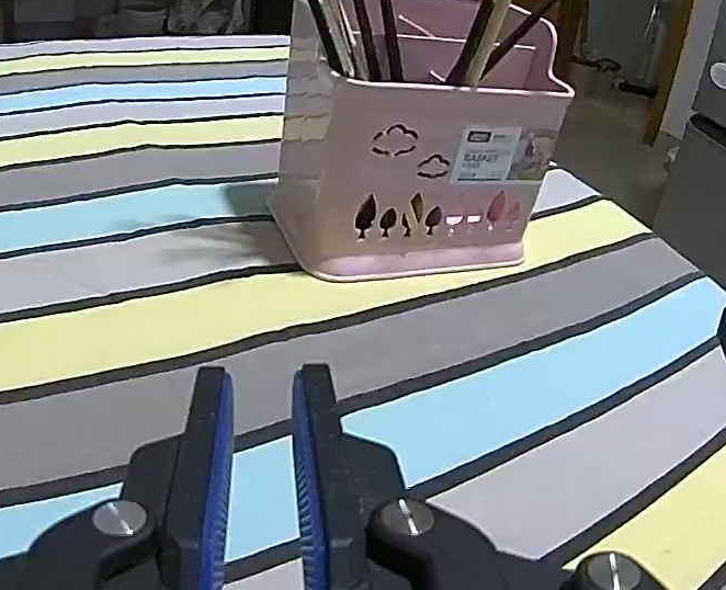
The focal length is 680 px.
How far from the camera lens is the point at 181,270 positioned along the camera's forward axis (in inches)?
13.18

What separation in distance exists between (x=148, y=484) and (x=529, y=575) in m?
0.05

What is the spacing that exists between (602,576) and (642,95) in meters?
4.11

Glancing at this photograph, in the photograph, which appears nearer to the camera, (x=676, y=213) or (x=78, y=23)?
(x=676, y=213)

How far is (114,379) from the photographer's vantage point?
264 millimetres

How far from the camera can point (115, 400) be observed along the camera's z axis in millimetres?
255

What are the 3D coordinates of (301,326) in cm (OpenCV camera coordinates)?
(-2.9, 1.5, 31.7)

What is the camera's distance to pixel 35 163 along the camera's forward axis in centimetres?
39.7

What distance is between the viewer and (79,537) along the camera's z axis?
0.07 metres

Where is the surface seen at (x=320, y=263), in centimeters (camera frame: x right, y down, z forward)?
(-2.2, -1.6, 35.5)

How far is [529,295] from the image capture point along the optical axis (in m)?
0.38

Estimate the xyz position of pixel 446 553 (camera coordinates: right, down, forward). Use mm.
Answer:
(11, 31, 77)

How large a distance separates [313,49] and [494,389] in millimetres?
188

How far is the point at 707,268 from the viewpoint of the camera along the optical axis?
3.865ft

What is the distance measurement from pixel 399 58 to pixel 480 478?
0.21 m

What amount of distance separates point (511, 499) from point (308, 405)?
17.2 cm

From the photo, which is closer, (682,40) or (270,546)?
(270,546)

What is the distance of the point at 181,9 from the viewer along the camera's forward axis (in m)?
1.56

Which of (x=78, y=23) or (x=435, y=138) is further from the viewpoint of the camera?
(x=78, y=23)

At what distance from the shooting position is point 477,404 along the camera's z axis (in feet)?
0.97

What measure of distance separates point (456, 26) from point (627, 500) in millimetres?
287

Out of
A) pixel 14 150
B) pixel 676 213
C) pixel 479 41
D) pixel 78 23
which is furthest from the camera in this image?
pixel 78 23

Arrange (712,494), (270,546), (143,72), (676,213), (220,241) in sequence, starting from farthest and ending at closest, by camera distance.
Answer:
(676,213) → (143,72) → (220,241) → (712,494) → (270,546)
